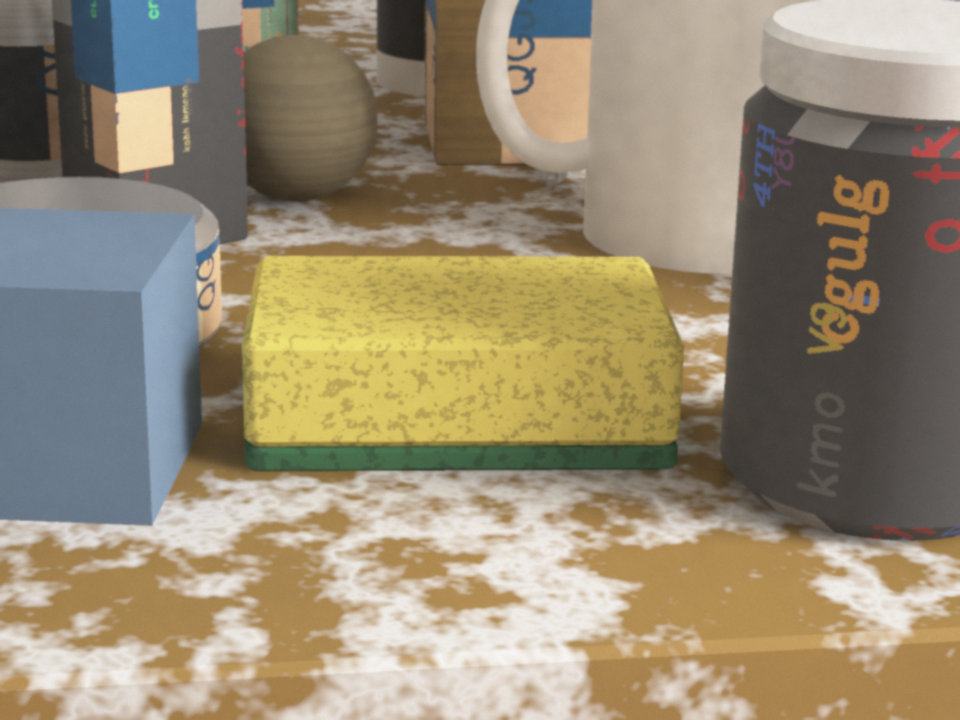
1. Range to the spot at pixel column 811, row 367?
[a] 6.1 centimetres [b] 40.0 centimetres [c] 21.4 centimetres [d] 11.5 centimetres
b
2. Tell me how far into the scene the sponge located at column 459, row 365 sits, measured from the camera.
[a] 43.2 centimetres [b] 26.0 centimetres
a
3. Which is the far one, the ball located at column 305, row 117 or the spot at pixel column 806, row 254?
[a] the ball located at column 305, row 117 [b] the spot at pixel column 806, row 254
a
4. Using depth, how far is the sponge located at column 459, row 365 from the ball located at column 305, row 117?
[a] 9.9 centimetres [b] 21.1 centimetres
b
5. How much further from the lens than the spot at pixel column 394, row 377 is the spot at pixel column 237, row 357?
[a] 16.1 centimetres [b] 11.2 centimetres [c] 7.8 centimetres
c
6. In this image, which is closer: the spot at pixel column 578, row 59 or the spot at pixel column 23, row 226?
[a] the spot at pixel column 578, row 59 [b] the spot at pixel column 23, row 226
b
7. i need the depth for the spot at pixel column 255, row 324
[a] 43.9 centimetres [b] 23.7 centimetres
a
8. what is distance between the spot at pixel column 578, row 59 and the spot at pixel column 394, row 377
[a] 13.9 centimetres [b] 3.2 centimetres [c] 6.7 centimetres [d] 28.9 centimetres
d
